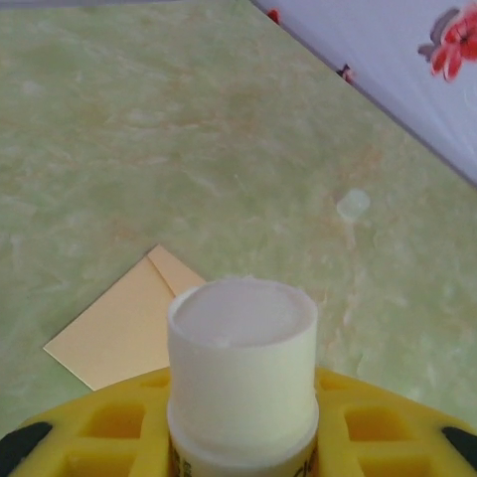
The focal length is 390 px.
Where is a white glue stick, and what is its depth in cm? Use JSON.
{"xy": [242, 411], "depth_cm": 5.5}
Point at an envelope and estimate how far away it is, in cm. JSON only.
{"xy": [114, 343], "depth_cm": 24.6}
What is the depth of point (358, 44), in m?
0.646
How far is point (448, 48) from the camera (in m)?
0.574
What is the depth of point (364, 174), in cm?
48.7
